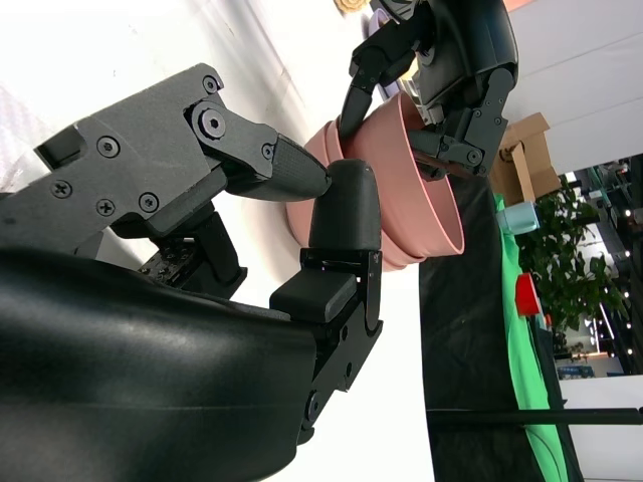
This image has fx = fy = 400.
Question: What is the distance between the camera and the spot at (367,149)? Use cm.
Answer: 26.5 cm

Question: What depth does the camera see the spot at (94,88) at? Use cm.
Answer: 18.8 cm

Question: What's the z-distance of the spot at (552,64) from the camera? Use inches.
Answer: 69.4 in

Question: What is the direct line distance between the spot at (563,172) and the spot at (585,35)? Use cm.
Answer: 65.6 cm

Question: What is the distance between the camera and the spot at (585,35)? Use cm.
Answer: 168.6 cm

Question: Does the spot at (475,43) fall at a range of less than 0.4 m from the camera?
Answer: Yes

